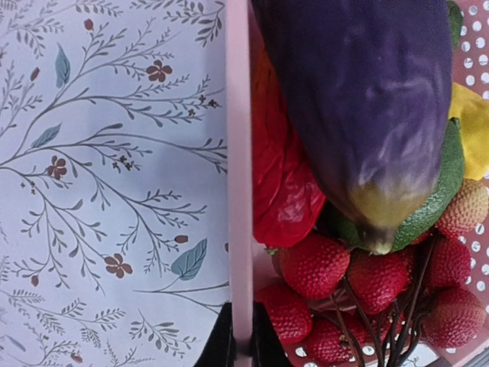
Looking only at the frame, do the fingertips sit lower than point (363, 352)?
No.
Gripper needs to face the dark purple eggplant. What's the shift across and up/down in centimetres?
Right: 3.0 cm, then up: 8.8 cm.
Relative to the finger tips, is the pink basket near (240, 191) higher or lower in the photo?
Higher.
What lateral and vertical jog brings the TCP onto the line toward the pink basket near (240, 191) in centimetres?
Left: 0.1 cm, then up: 5.5 cm.
